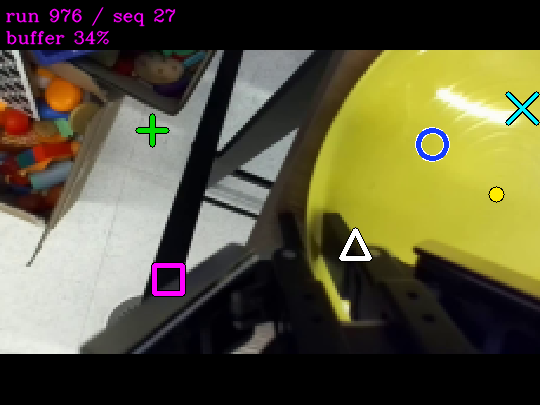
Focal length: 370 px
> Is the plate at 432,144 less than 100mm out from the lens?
no
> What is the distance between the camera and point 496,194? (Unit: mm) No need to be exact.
181
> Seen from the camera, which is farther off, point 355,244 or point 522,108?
point 522,108
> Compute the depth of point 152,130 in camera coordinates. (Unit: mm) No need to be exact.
820
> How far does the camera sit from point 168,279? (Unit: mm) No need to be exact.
341
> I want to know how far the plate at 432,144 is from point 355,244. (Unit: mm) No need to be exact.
68
